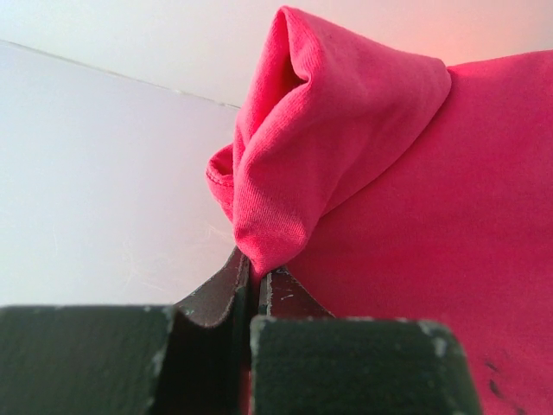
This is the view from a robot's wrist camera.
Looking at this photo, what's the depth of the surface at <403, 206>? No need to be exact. 16 cm.
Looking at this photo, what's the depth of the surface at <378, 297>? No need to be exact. 16 cm.
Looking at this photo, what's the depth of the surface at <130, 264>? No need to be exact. 37 cm.
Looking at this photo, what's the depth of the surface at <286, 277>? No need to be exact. 10 cm.
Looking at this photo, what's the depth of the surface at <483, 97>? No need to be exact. 17 cm.
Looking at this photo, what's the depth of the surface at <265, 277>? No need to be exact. 10 cm.
